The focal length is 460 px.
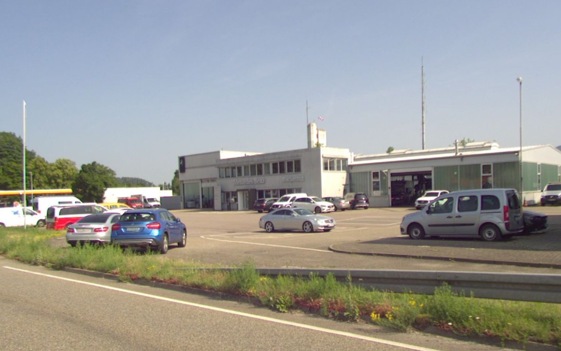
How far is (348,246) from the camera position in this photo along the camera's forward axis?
54.1 feet

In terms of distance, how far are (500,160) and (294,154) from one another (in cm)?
2062

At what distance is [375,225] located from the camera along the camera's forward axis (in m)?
31.3

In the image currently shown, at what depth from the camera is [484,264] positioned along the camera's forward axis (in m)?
11.7

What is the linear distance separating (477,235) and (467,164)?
30.2m

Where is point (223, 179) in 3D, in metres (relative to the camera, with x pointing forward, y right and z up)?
(67.80, -8.27, -0.62)

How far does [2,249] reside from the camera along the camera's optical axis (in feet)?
60.1

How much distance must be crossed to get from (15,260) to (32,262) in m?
1.89

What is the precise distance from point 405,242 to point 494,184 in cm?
2903

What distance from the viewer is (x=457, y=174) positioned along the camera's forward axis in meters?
44.6

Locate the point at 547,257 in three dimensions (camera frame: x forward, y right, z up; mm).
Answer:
(11919, 6849, -2047)

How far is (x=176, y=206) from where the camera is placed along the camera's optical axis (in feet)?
249

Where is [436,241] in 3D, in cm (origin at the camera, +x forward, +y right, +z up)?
(1743, 585, -244)

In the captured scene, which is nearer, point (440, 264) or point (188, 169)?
point (440, 264)

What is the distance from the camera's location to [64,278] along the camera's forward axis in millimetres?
11000

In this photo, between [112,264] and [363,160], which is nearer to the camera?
[112,264]

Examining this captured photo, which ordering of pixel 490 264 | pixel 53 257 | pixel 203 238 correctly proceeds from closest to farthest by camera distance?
pixel 490 264
pixel 53 257
pixel 203 238

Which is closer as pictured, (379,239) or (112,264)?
(112,264)

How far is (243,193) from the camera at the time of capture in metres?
55.7

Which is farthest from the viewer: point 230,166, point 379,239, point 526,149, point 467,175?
point 230,166

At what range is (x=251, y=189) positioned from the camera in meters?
56.6

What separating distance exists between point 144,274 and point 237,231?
831 inches

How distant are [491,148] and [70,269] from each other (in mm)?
48984
